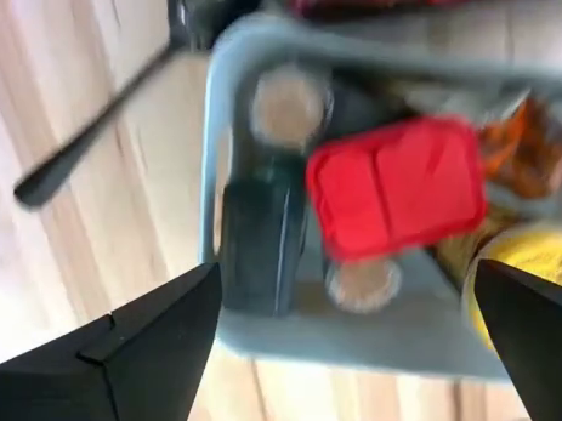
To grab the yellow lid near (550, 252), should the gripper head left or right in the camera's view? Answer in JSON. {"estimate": "right"}
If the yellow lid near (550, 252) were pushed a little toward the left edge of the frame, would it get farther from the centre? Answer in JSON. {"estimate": "no"}
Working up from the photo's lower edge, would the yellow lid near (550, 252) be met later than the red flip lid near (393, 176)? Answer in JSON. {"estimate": "no"}
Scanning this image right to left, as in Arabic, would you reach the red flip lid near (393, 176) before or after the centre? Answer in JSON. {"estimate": "before"}
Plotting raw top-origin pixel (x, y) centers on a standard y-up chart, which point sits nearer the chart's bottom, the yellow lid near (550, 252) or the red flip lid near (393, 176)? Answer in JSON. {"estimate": "the red flip lid"}
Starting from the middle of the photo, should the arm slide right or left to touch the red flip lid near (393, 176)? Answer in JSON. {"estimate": "right"}
